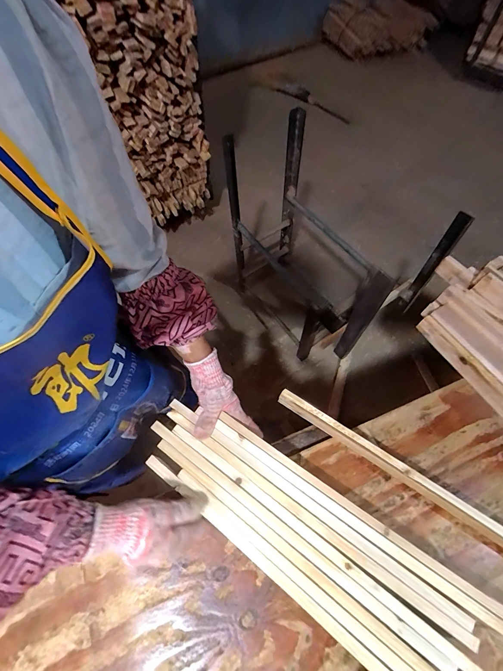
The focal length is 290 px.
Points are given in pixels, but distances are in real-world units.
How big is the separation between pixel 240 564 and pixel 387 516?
234 millimetres

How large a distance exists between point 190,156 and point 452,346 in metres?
1.25

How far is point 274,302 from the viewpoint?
1.42m

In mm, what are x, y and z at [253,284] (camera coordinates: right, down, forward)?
(8, -266, 1498)

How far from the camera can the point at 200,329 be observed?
418mm

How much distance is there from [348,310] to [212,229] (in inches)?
36.27

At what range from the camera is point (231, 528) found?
40.4 cm

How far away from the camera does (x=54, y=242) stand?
0.22 meters

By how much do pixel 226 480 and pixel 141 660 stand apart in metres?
0.23

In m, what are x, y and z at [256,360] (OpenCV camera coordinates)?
(0.025, 0.117, 1.331)

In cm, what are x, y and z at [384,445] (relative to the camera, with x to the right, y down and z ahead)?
(22.8, 18.8, 49.3)

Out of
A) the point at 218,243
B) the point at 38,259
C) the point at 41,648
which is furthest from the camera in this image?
the point at 218,243

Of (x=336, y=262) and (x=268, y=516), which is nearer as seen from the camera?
(x=268, y=516)

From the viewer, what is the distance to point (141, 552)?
346 millimetres

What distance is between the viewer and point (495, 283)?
52.5 centimetres

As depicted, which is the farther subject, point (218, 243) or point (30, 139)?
point (218, 243)

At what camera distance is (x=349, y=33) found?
1.93 meters

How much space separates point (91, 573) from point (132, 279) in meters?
0.42

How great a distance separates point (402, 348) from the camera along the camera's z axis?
4.410ft

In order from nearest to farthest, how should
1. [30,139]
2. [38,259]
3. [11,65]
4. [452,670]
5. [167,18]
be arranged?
[11,65] < [30,139] < [38,259] < [452,670] < [167,18]

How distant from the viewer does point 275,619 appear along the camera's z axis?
0.39 m

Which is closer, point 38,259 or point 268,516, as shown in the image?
point 38,259

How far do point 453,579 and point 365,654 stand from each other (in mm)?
146
